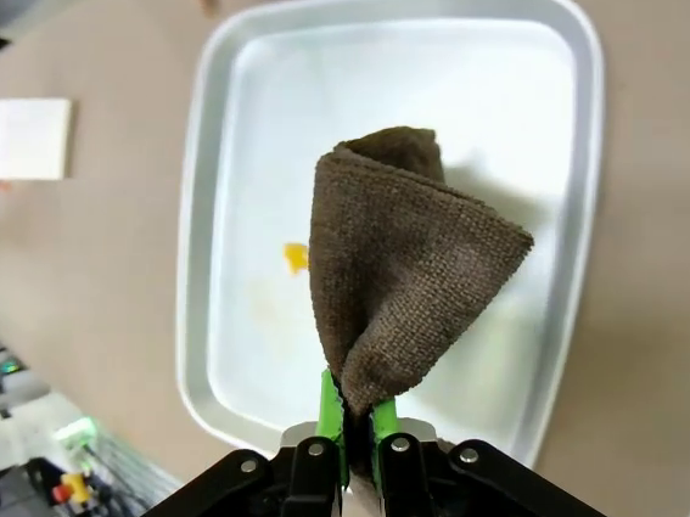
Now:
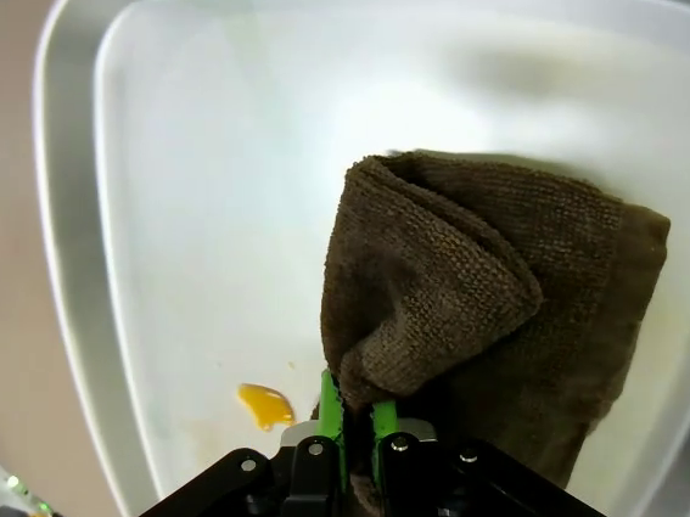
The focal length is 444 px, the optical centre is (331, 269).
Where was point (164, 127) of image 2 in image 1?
[271, 104]
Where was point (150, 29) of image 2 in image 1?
[268, 53]
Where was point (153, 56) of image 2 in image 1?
[269, 67]
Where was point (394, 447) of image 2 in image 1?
on the gripper
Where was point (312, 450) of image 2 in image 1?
on the gripper
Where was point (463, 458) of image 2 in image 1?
on the gripper
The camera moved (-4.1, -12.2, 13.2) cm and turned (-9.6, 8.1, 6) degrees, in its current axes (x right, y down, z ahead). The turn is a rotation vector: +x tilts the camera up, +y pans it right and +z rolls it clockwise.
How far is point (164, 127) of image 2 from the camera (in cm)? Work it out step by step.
In image 1: (271, 104)
Lens distortion: too large to triangulate
Estimated depth ~ 18.3 cm
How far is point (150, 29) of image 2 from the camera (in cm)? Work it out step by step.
In image 1: (268, 53)
Lens distortion: too large to triangulate
Estimated depth ~ 16.8 cm
